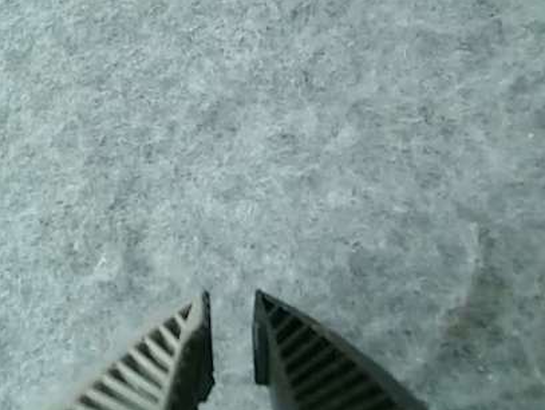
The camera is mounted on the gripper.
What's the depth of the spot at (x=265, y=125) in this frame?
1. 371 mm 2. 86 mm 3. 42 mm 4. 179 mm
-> 4. 179 mm
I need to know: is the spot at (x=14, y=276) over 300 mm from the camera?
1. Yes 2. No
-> 2. No
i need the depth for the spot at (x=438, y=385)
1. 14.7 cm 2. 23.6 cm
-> 1. 14.7 cm
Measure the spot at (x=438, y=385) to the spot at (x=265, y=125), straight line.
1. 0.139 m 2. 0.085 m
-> 2. 0.085 m
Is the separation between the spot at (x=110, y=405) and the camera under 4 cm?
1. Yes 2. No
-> 2. No
